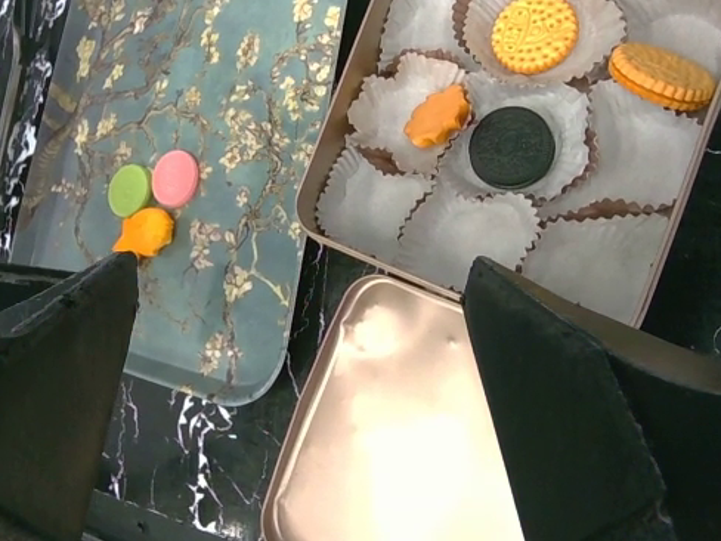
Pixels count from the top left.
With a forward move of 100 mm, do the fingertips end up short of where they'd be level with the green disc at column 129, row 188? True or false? True.
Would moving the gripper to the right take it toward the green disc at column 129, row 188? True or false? False.
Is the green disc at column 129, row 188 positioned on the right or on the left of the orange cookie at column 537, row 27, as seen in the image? left
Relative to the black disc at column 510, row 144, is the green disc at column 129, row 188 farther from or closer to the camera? farther
